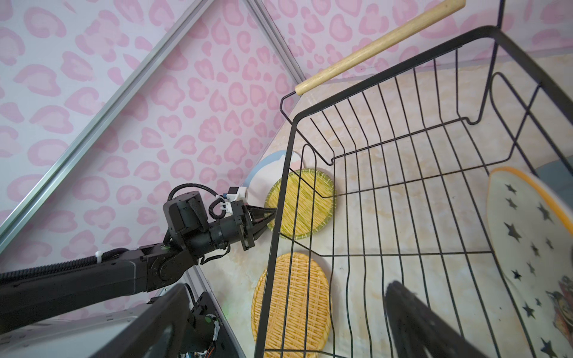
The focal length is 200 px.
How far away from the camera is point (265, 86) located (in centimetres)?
75.3

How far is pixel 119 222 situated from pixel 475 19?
0.960 m

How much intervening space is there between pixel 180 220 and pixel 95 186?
342mm

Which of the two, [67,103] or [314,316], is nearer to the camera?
[314,316]

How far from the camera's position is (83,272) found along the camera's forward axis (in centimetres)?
28.5

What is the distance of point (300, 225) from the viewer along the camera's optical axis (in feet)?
1.504

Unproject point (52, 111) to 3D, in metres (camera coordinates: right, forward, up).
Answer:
(-0.523, 0.451, 0.146)

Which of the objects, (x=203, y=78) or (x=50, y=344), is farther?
(x=203, y=78)

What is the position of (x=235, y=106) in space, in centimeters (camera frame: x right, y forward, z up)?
(-17.4, 70.1, 23.9)

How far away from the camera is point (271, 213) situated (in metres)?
0.469

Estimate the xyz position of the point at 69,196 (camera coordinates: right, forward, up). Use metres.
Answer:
(-0.539, 0.500, -0.037)

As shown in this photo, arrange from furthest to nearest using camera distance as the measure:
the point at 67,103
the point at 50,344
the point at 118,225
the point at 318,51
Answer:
the point at 318,51, the point at 118,225, the point at 67,103, the point at 50,344

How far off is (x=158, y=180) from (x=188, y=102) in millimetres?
240

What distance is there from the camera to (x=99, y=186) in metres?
0.532

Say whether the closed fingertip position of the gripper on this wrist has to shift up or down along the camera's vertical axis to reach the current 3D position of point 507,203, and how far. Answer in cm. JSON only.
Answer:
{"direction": "up", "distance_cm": 2.9}

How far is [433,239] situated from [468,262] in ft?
0.155

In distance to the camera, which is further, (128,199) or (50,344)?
(128,199)

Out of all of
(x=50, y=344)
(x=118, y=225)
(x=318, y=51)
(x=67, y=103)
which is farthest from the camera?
(x=318, y=51)

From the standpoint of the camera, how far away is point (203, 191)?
0.704 meters

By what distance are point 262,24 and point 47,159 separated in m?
0.681

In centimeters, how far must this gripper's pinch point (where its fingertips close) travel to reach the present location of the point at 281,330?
34.7

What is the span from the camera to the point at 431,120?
0.409 m

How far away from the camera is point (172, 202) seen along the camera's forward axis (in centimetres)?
37.8

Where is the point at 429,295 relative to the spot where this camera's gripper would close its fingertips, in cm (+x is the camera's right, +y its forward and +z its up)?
(20.3, 18.6, -10.1)

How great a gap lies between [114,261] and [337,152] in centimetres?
48.8

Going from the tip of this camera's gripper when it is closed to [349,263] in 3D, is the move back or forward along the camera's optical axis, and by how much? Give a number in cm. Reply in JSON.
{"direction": "forward", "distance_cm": 26.6}

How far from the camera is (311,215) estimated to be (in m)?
0.419
